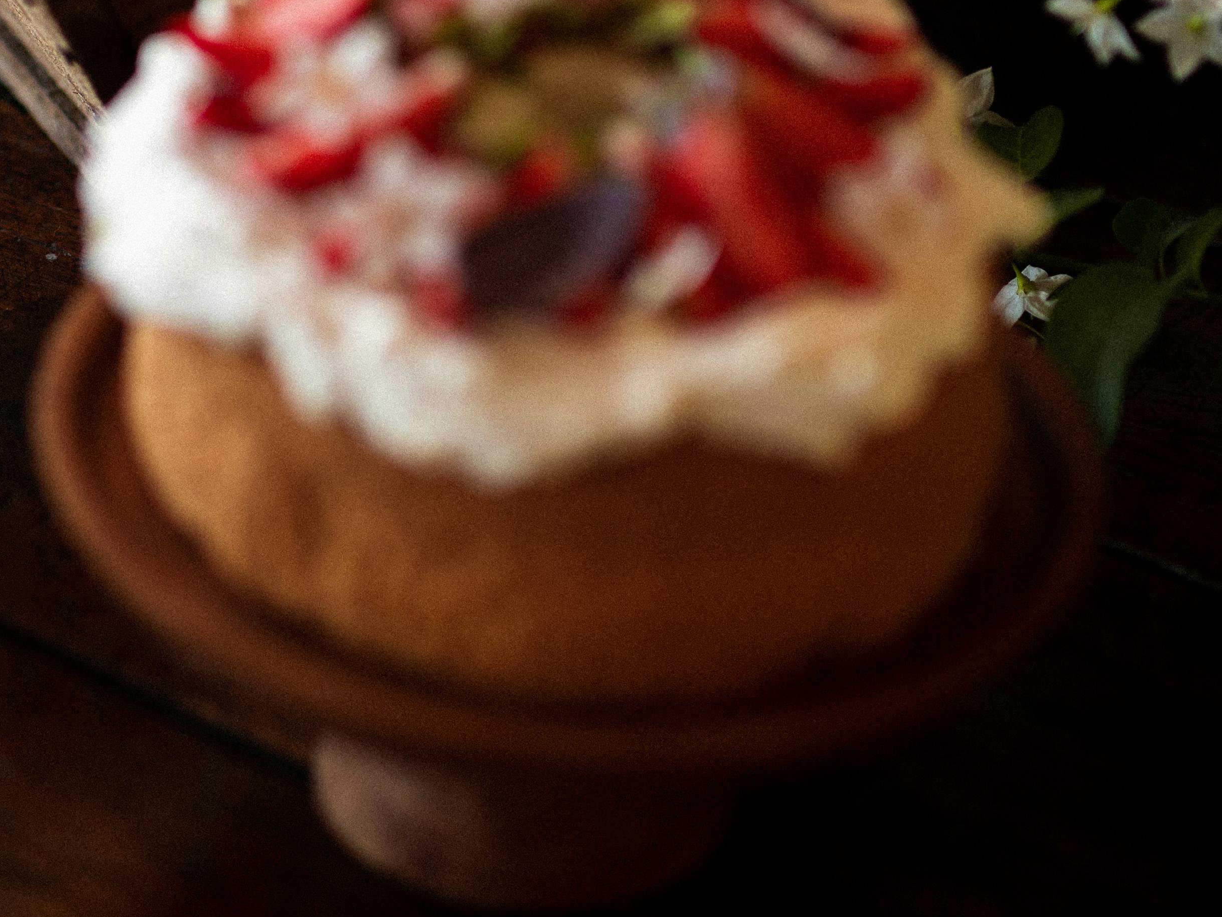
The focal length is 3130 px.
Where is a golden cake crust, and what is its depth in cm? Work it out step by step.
Position in the image: (562, 538)
Opposite edges: (153, 487), (957, 569)
Apparent span = sqrt((957 - 153)**2 + (569 - 487)**2) = 808 px
Physical span ~ 16.9 cm
Distance = focal length * physical span / apparent span = 3130 * 16.9 / 808 = 65.5 cm
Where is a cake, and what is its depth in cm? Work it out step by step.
Position in the image: (560, 290)
Opposite edges: (83, 171), (1007, 417)
Apparent span = sqrt((1007 - 83)**2 + (417 - 171)**2) = 956 px
Physical span ~ 20.1 cm
Distance = focal length * physical span / apparent span = 3130 * 20.1 / 956 = 65.8 cm
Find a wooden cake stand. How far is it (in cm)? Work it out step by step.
Position in the image: (552, 757)
Opposite edges: (83, 556), (992, 675)
Apparent span = sqrt((992 - 83)**2 + (675 - 556)**2) = 917 px
Physical span ~ 19.9 cm
Distance = focal length * physical span / apparent span = 3130 * 19.9 / 917 = 67.9 cm
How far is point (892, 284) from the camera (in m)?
0.65
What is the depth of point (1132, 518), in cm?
90.4
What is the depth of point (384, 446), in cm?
65.2
